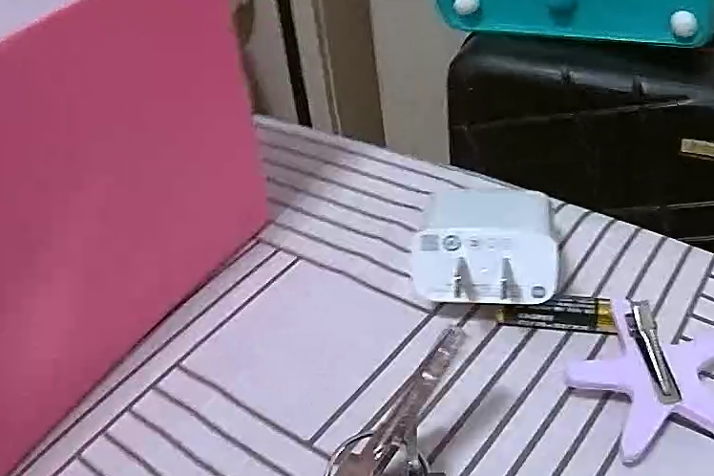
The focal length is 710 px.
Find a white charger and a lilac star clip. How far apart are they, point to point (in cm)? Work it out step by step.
White charger: pixel (485, 247), depth ≈ 20.0 cm
Lilac star clip: pixel (686, 398), depth ≈ 18.0 cm
Gap across the image ≈ 6.7 cm
Depth gap = 20.0 − 18.0 = 2.0 cm
Distance = √(gap across the image² + depth gap²) = √(6.7² + 2.0²) = 7.0 cm
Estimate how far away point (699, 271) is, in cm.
22.7
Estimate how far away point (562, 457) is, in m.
0.18
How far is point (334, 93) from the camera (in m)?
1.21
